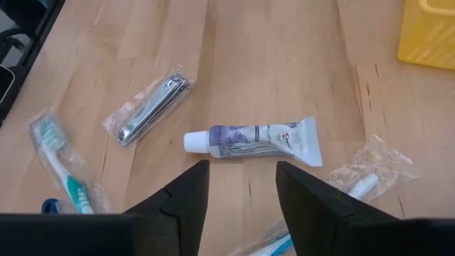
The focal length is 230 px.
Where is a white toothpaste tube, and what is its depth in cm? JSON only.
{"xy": [250, 139], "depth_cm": 16.4}
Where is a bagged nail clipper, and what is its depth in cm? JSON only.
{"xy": [148, 107], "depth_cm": 20.3}
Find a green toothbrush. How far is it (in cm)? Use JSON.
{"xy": [74, 188], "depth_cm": 17.9}
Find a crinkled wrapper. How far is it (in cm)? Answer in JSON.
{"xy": [370, 171], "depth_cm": 16.4}
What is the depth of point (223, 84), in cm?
21.2
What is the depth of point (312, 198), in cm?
7.1
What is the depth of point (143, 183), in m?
0.182
